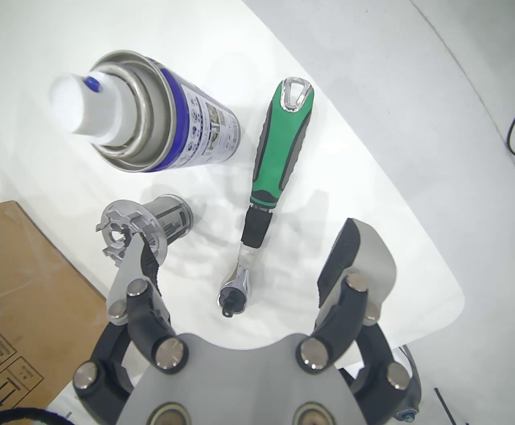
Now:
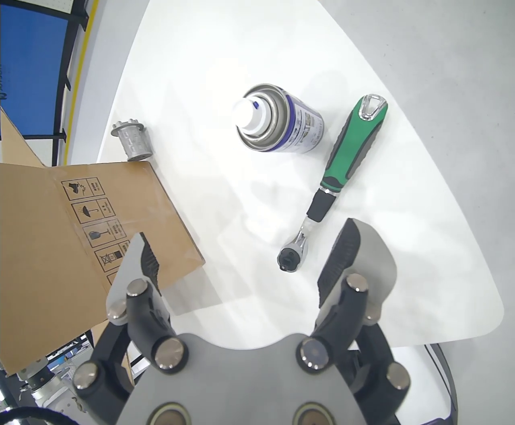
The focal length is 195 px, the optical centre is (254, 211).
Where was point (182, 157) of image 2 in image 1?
[60, 188]
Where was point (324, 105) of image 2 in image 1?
[235, 102]
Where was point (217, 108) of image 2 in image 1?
hidden
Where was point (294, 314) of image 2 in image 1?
hidden
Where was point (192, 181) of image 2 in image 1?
[81, 219]
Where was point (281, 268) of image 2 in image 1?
[224, 313]
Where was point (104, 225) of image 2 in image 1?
out of view
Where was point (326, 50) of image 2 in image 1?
[228, 28]
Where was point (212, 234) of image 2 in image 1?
hidden
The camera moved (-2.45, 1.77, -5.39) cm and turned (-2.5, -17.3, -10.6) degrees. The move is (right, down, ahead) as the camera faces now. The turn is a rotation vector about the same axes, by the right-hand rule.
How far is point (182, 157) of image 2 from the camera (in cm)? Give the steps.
Same point in image 1: (60, 188)
Lens distortion: too large to triangulate
Depth: about 33.2 cm
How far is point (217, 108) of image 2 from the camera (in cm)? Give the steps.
Same point in image 1: hidden, so can't triangulate
Depth: about 26.6 cm
